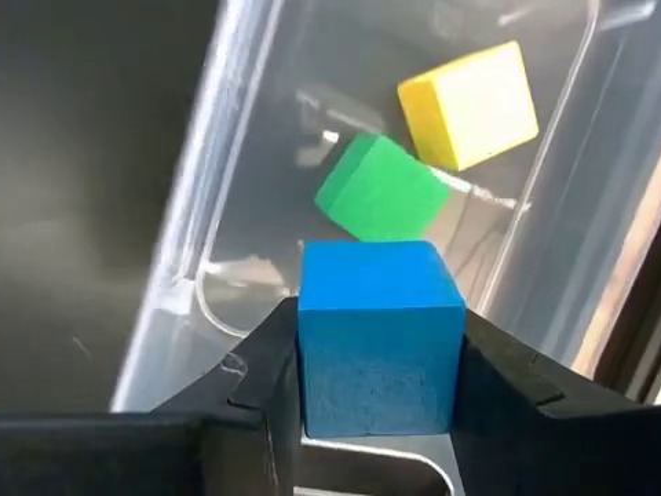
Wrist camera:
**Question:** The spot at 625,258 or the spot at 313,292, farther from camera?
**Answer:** The spot at 625,258 sits farther back.

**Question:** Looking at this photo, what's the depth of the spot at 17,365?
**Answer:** Roughly 17.9cm from the viewpoint.

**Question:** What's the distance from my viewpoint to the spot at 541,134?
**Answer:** I'd say 19.7cm.

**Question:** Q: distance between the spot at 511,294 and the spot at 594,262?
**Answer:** The distance is about 4.3cm.

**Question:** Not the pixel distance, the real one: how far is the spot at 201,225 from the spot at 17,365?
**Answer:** Around 9.2cm, point to point.

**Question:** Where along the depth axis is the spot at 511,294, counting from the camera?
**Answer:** The camera is 21.1cm from the spot at 511,294.

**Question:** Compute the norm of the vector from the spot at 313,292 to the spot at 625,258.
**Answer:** 20.2cm or so.

